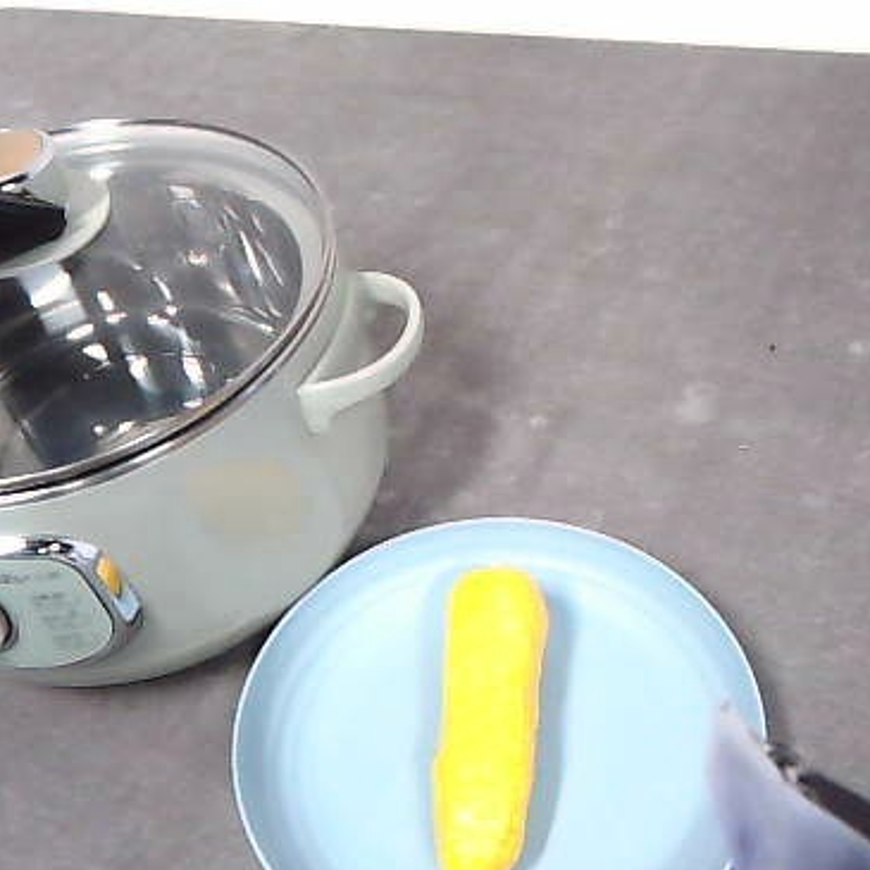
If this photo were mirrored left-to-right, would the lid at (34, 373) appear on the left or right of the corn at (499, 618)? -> right
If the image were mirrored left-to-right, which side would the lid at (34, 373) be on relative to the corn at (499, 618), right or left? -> right
